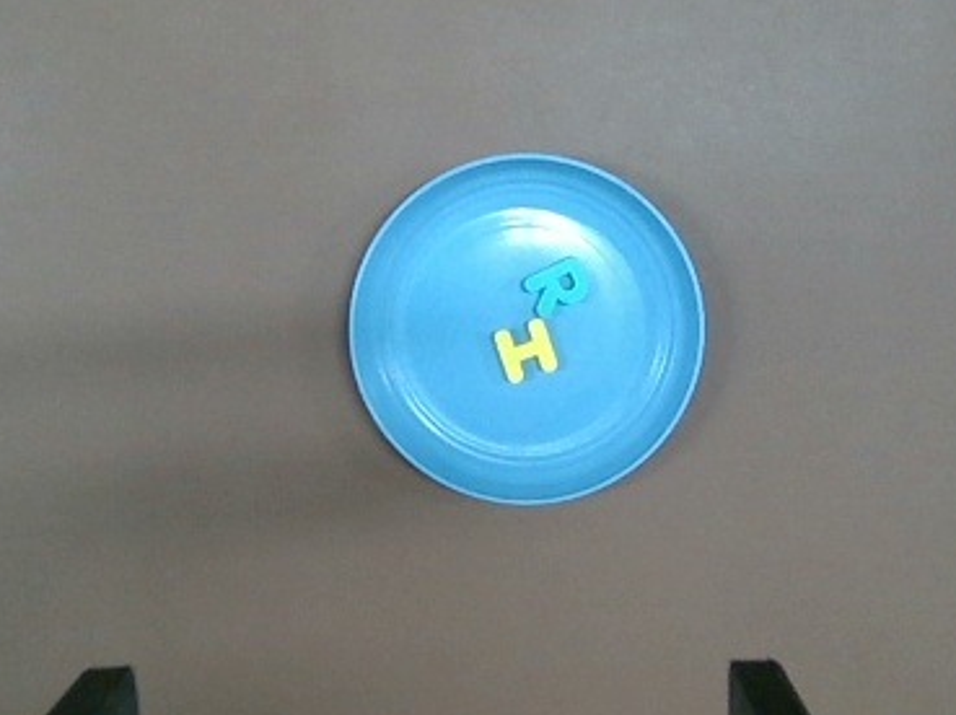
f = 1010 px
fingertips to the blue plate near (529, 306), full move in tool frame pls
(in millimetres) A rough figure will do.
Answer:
right by 30; up by 15; forward by 414
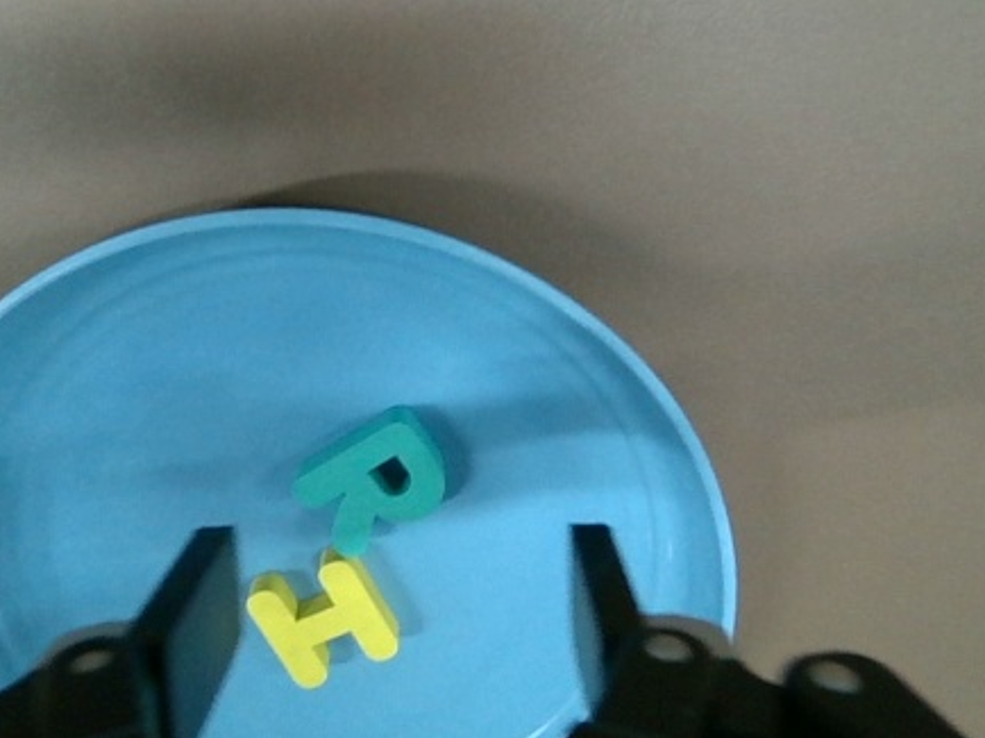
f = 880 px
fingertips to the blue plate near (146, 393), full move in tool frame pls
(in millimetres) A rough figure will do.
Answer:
left by 62; up by 19; forward by 43
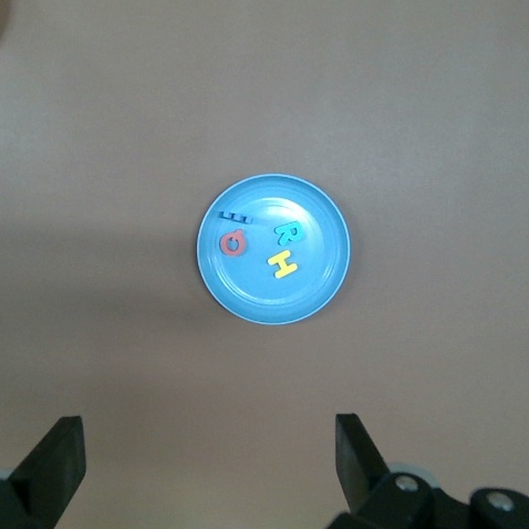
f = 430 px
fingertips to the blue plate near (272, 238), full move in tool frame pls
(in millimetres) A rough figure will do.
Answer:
right by 59; up by 48; forward by 413
